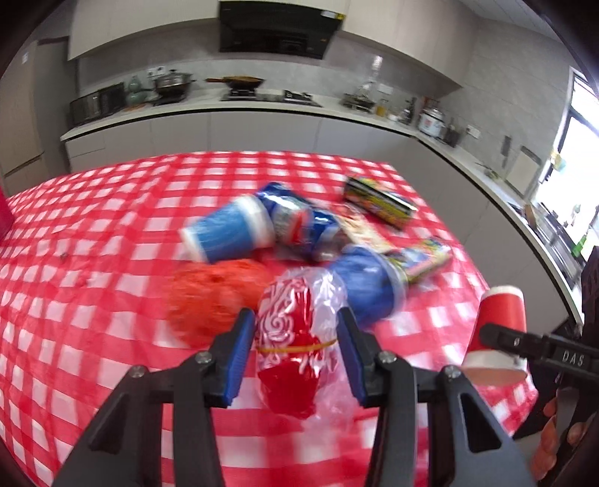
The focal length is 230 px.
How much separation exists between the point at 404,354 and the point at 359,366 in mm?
171

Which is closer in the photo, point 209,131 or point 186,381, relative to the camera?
point 186,381

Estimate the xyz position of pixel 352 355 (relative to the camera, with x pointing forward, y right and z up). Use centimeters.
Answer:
(8.4, 2.4, -4.0)

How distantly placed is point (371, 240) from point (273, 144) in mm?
1427

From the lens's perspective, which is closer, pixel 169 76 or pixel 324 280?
pixel 324 280

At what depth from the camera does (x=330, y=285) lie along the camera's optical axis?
11.6 centimetres

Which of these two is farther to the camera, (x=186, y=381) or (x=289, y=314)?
(x=289, y=314)

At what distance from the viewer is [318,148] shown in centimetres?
154.8

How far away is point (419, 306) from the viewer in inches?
9.83

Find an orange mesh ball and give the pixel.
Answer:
[213, 300]

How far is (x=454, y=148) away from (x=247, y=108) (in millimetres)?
1825

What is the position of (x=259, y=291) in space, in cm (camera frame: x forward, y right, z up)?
(19.5, -2.8, -3.2)

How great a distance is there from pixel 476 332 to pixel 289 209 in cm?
22.1

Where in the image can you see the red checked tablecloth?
(94,262)

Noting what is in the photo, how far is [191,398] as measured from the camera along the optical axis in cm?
5.4

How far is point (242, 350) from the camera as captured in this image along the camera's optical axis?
9.0cm

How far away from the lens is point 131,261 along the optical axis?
0.232 m

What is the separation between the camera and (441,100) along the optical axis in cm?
159.7

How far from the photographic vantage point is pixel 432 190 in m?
1.478

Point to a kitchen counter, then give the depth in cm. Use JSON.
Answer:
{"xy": [211, 104], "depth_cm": 118.0}

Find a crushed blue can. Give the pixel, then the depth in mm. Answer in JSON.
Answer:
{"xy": [303, 225], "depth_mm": 241}
